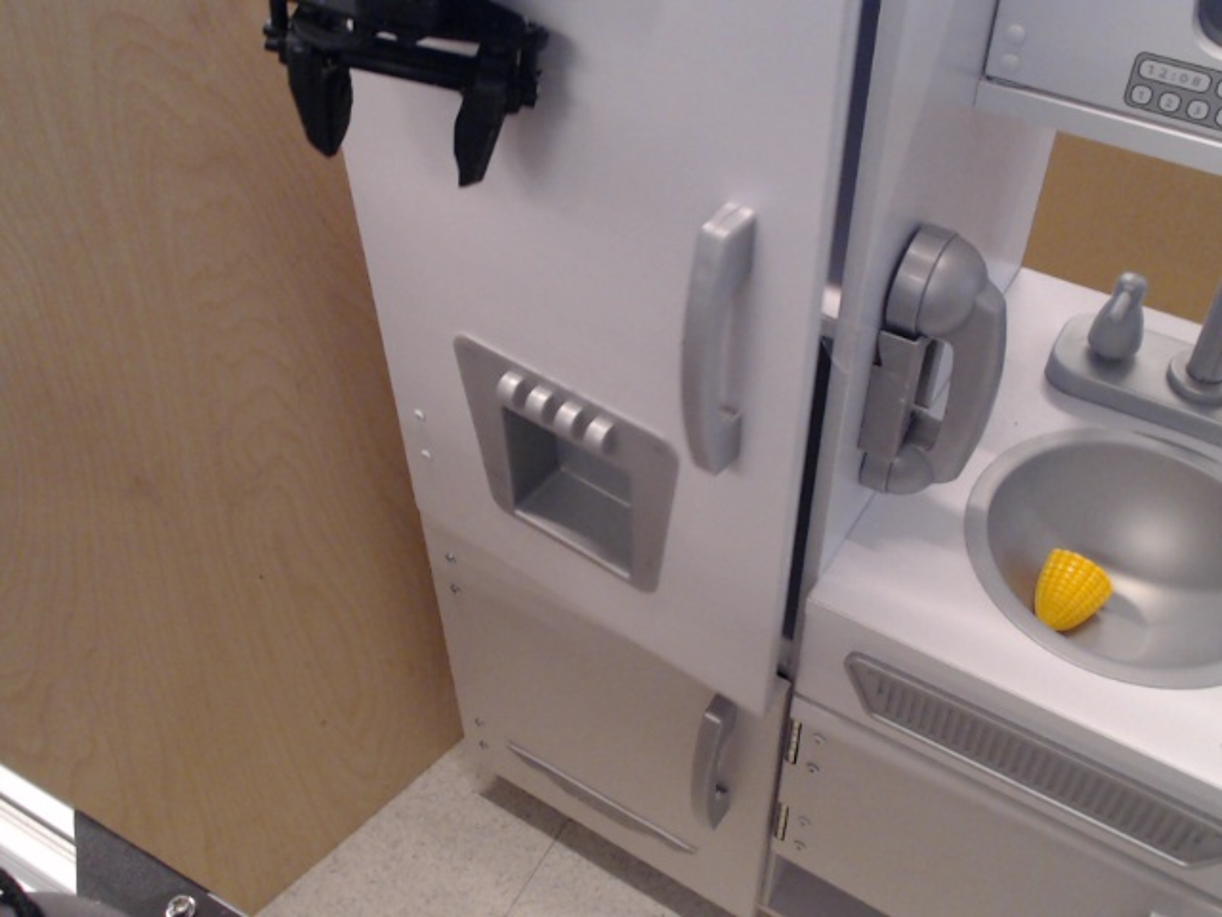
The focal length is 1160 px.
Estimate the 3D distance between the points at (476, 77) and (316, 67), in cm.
5.8
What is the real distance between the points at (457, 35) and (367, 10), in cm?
3.2
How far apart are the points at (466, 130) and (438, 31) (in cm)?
3.9
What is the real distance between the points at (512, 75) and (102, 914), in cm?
30.5
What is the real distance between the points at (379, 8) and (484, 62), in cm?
4.0
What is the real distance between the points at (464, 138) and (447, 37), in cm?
4.0
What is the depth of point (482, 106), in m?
0.42
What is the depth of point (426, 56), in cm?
42.6
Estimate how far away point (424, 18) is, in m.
0.40
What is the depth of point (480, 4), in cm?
41.9
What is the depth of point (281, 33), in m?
0.42
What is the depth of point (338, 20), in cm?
43.1
